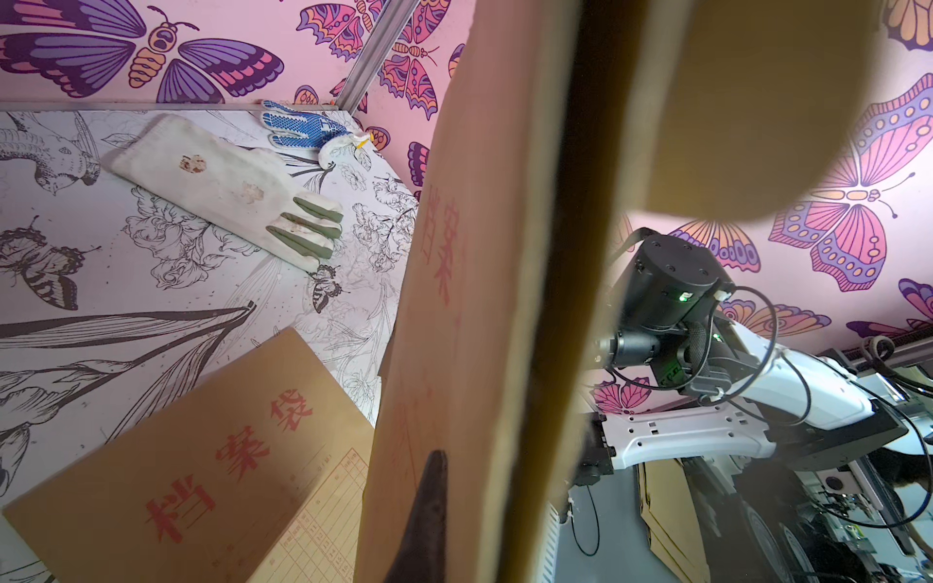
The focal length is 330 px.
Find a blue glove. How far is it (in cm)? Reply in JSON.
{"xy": [299, 128], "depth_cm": 59.1}
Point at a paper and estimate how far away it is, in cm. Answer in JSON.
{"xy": [180, 505], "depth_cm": 27.4}
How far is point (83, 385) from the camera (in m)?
0.271
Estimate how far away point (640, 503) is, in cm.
77.4
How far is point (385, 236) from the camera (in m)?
0.629
